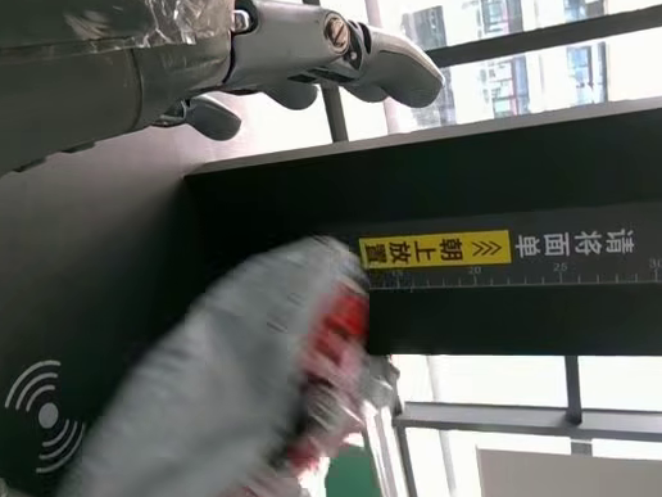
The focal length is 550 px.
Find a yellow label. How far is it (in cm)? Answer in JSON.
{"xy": [468, 247], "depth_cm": 32.9}
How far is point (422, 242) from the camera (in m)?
0.339
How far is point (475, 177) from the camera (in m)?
0.314
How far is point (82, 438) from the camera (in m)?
0.289
